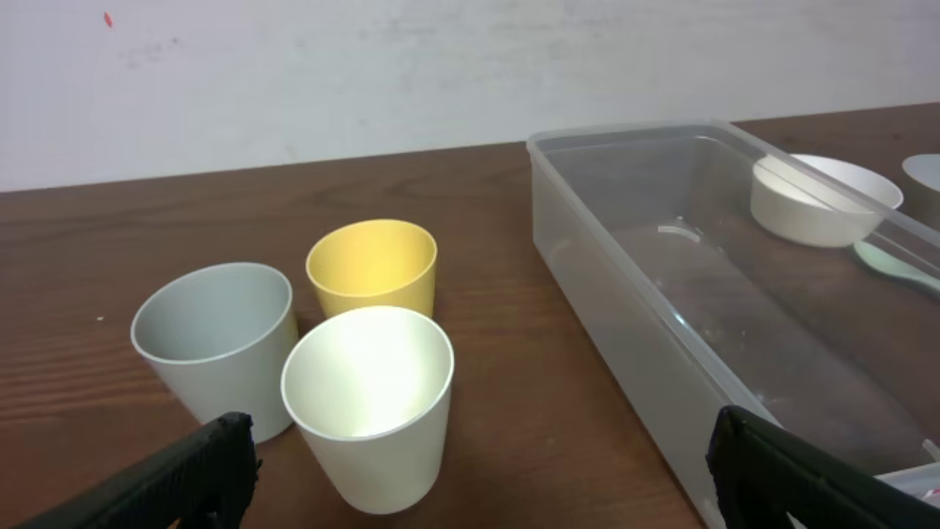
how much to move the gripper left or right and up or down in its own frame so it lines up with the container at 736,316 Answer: Move the gripper 19.8 cm right and 11.9 cm down.
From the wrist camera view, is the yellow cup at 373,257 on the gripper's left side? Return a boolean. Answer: true
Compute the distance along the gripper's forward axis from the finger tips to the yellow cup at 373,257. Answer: Still 21.5 cm.
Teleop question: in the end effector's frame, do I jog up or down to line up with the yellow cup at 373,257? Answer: It's down.
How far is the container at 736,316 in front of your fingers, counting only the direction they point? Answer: It's 23.2 cm.
